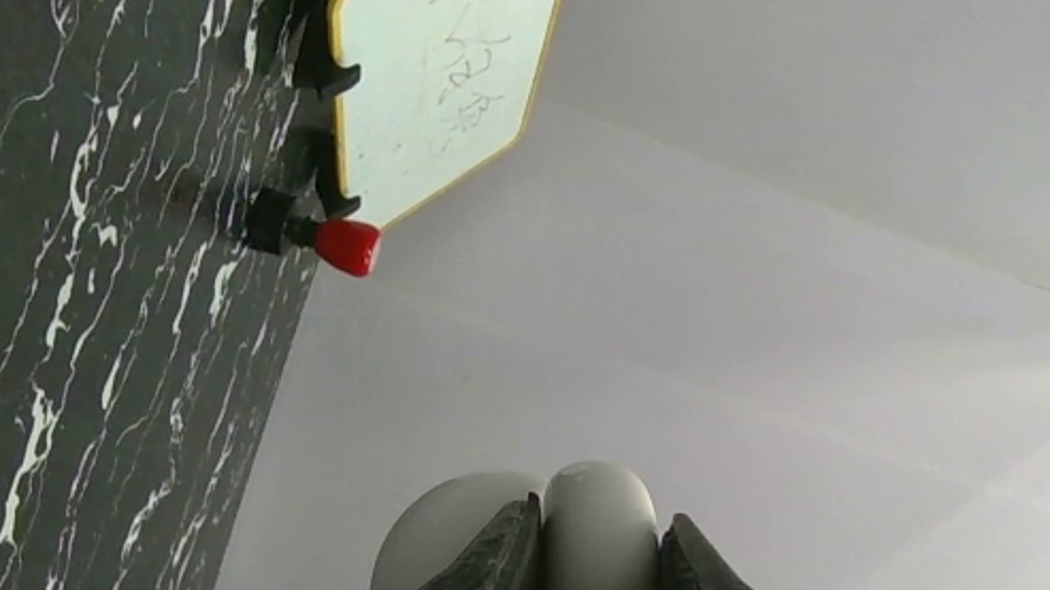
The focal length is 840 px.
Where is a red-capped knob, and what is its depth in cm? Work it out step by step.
Position in the image: (348, 246)
Edge pixels: (316, 235), (377, 255)
Span in the image = √((377 − 316)² + (255 − 235)²) = 64 px
Physical span ≈ 4.1 cm
Distance from the camera = focal length × physical span / span in the image = 840 × 4.1 / 64 = 53.8 cm
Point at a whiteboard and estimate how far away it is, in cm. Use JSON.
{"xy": [446, 22], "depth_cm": 55.7}
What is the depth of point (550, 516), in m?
0.142
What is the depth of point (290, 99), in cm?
52.3
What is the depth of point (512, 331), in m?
0.812
